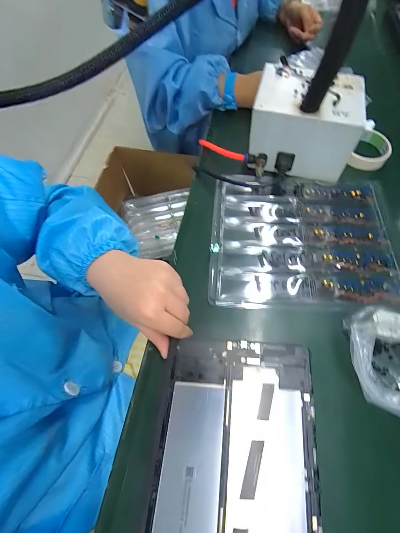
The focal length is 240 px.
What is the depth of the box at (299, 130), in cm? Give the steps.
Edges: (252, 111), (365, 127)
Physical span ≈ 18.9 cm
Apparent span = √((365 − 252)² + (127 − 111)²) = 114 px
Depth = focal length × physical span / apparent span = 240 × 18.9 / 114 = 39.8 cm
